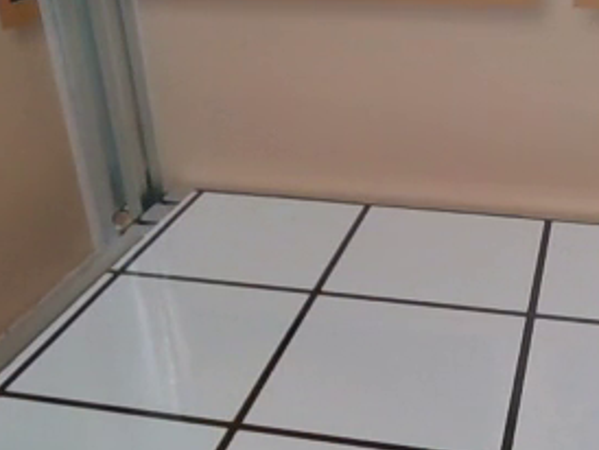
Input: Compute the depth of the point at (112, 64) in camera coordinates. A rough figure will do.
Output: Somewhere near 0.54 m.
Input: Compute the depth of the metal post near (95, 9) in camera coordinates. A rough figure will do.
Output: Somewhere near 0.52 m.
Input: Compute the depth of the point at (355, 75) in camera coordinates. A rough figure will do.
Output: Somewhere near 0.51 m.
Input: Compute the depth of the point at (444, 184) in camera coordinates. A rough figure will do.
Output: Somewhere near 0.52 m.
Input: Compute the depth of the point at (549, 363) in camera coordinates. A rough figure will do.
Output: Somewhere near 0.34 m.
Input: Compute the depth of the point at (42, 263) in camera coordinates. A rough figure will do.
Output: Somewhere near 0.51 m.
